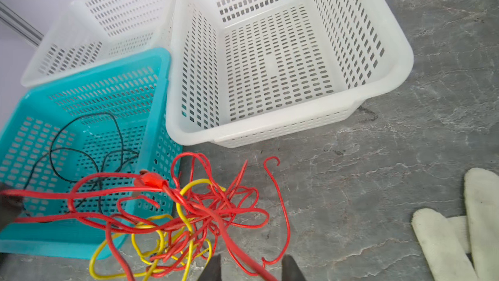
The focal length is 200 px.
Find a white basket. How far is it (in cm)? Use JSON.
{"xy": [284, 53], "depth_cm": 35.8}
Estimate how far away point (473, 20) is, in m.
0.286
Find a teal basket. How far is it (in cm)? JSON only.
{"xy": [122, 88], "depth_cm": 34.8}
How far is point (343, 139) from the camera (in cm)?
27.7
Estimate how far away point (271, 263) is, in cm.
24.5
